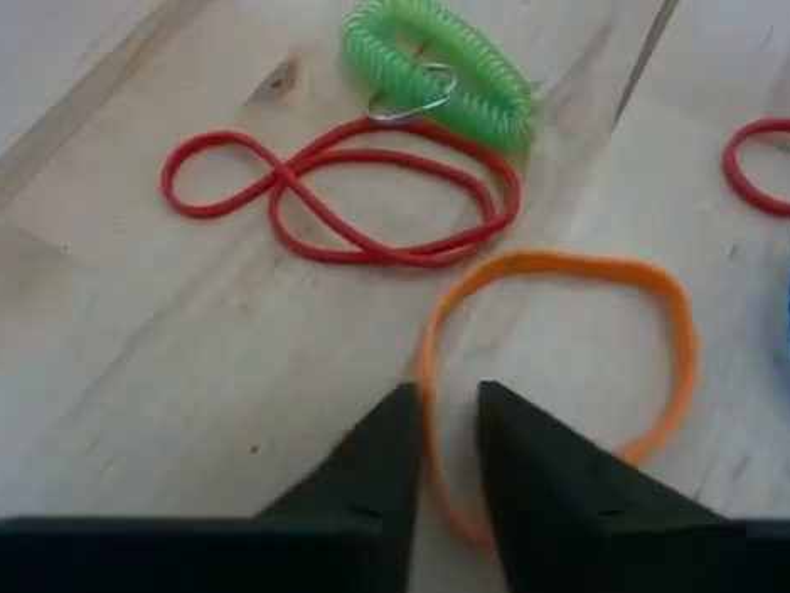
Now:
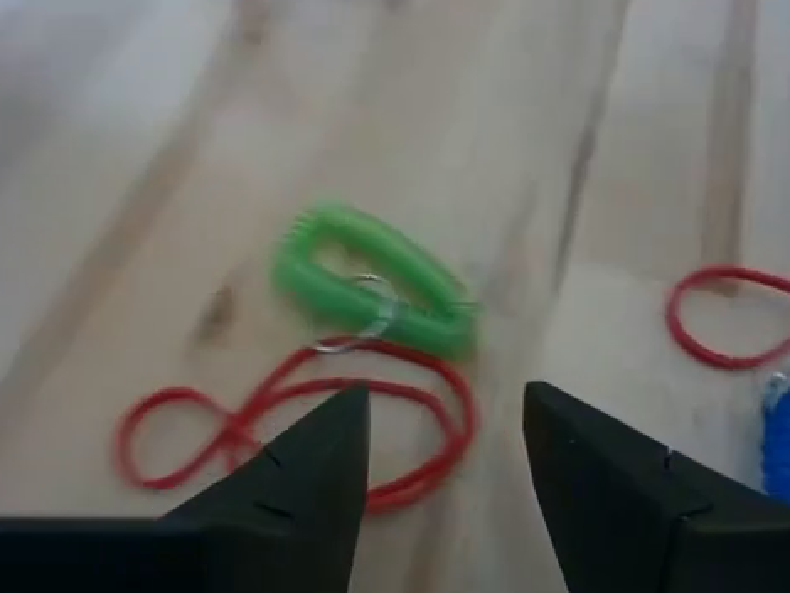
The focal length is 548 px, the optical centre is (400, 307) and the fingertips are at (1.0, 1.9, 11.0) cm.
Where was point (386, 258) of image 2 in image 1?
[455, 51]
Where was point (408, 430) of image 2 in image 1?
[450, 206]
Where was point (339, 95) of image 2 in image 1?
out of view
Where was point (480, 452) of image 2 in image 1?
[518, 233]
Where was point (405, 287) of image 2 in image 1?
[469, 80]
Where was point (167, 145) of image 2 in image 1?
out of view
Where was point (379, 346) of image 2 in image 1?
[435, 130]
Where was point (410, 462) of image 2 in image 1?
[446, 230]
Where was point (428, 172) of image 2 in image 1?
out of view
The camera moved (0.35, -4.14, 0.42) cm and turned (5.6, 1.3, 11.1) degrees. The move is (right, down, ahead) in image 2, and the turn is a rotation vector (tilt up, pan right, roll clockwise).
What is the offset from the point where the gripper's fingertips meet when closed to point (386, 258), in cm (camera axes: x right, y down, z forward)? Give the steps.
In image 1: (455, 51)
Lens distortion: small
With the camera's turn undone = (455, 51) rotated by (-5.6, -1.3, -11.1) degrees = (397, 109)
Shift in y = 109 - 258 = -149 px
Pixels from centre = 109 - 307 = -198 px
Depth = (focal length × move down - pixels from centre × move ahead) / shift = (548 × (-4.14) - (-198) × 0.42) / (-149) = (-2268.72 - (-83.16)) / (-149) = -2185.56 / (-149) = 14.7 cm
Right of the camera = (x - centre x) × depth / focal length = (386 - 400) × 14.7 / 548 = -0.4 cm
Down from the camera = (y - centre y) × depth / focal length = (258 - 307) × 14.7 / 548 = -1.3 cm
From the fingertips = (right, down, depth) - fingertips = (-0.4, -1.3, 14.7) - (1.0, 1.9, 11.0) = (-1.4, -3.2, 3.7) cm
Is that point where the fingertips would close? no
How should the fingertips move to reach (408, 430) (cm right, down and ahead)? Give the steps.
In image 1: (450, 206)
Lens distortion: small
With the camera's turn undone = (450, 206) rotated by (-5.6, -1.3, -11.1) degrees = (422, 254)
Shift in y = 254 - 430 = -176 px
Pixels from centre = 254 - 307 = -53 px
Depth = (focal length × move down - pixels from centre × move ahead) / shift = (548 × (-4.14) - (-53) × 0.42) / (-176) = (-2268.72 - (-22.26)) / (-176) = -2246.46 / (-176) = 12.8 cm
Right of the camera = (x - centre x) × depth / focal length = (408 - 400) × 12.8 / 548 = 0.2 cm
Down from the camera = (y - centre y) × depth / focal length = (430 - 307) × 12.8 / 548 = 2.9 cm
From the fingertips = (right, down, depth) - fingertips = (0.2, 2.9, 12.8) - (1.0, 1.9, 11.0) = (-0.8, 1.0, 1.8) cm
Is that point where the fingertips would close? maybe
